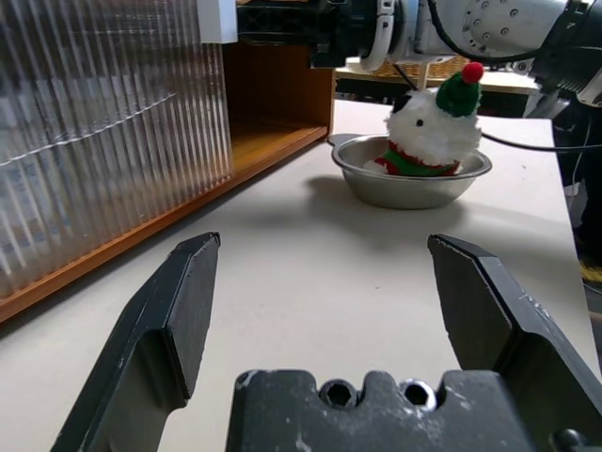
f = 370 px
> What's the camera's distance to the surface at (546, 25)? Reply in plain English.
Maybe 10.0 in.
> Is the surface at (430, 371) at less than 20 in from the camera? (yes/no)
yes
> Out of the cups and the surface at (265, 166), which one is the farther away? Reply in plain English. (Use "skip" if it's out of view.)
skip
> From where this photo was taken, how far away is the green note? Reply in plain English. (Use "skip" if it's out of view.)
skip
> Distance of the steel bowl @ (411, 179) relative to the surface at (205, 313)? Reply in plain English. (Use "skip" if it's out of view.)
Looks like 9.9 in.
> At which pixel can you see the toy, and how far away, in inches? (Use "skip" if it's out of view.)
(428, 126), 11.4 in
